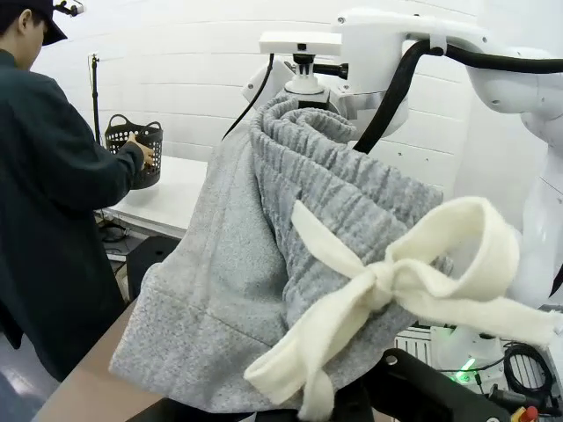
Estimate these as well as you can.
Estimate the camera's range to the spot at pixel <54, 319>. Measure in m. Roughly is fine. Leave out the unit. 0.48
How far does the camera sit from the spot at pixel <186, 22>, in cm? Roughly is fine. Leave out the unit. 153
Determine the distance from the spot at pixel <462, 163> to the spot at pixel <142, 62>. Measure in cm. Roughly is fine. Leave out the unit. 197
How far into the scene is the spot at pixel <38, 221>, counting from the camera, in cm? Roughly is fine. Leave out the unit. 44
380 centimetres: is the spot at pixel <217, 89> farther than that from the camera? nope
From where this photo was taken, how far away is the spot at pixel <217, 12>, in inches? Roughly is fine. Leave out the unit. 58
